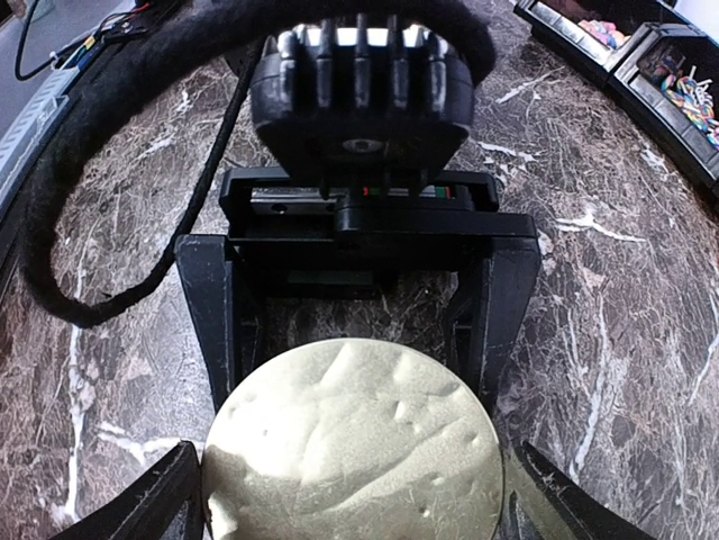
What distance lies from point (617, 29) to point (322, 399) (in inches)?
19.81

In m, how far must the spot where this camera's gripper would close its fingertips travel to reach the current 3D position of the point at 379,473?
0.009

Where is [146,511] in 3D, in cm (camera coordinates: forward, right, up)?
(6.2, -4.3, -5.0)

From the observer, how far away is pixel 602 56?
241mm

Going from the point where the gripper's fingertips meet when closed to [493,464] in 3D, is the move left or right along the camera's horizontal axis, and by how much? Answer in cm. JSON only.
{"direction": "right", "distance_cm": 3.8}

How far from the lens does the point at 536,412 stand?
6.12 inches

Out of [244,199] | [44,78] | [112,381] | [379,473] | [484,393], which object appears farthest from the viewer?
[44,78]

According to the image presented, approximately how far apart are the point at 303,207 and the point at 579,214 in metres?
0.174

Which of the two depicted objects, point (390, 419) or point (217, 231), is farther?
point (217, 231)

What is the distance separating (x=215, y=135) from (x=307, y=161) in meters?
0.182

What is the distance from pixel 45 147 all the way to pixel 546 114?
407 mm

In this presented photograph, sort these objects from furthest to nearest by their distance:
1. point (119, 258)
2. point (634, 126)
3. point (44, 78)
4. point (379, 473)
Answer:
1. point (44, 78)
2. point (634, 126)
3. point (119, 258)
4. point (379, 473)

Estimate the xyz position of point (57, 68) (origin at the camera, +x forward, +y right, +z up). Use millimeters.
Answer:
(312, -334, 232)

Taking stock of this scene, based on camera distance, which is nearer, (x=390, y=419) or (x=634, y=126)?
(x=390, y=419)

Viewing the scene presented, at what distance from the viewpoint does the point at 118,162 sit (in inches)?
9.05

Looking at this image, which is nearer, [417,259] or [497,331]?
[497,331]

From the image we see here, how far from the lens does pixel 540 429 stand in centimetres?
15.1

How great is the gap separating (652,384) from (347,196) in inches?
7.38

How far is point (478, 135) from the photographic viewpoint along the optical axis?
0.236 m

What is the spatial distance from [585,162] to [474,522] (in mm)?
243

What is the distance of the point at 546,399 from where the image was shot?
15.8 centimetres

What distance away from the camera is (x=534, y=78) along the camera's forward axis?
273 mm

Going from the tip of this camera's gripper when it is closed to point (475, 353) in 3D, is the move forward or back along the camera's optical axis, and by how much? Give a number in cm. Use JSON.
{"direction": "forward", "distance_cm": 2.7}

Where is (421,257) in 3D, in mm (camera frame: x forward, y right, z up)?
(140, 27, 5)

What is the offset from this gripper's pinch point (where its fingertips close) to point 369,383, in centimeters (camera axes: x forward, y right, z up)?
(0.7, 0.5, 2.2)

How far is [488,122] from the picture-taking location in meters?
0.242

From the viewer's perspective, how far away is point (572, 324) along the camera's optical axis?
0.572 ft
